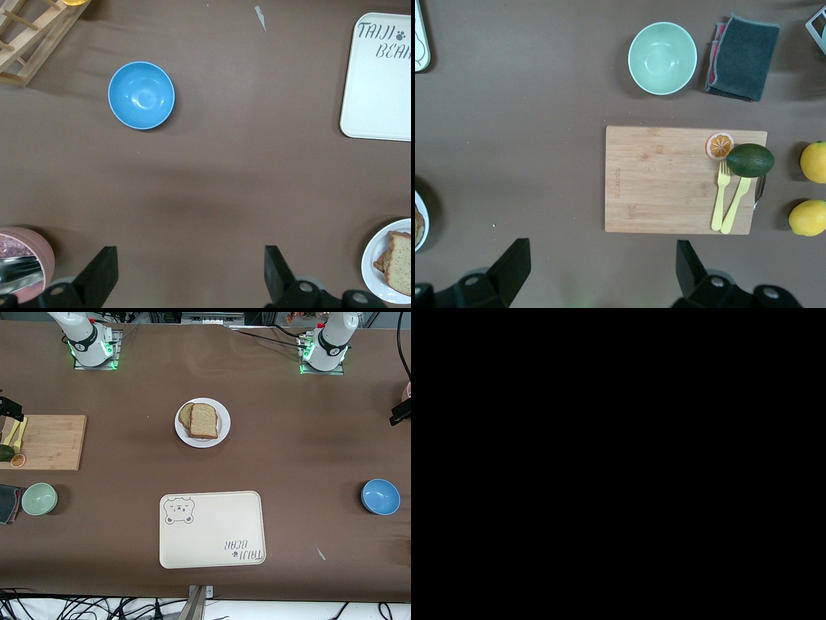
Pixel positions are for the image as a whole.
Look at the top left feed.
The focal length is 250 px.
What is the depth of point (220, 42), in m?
0.532
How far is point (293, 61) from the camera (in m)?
0.539
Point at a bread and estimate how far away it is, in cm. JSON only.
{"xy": [401, 262], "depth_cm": 56.0}
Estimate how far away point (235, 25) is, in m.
0.526
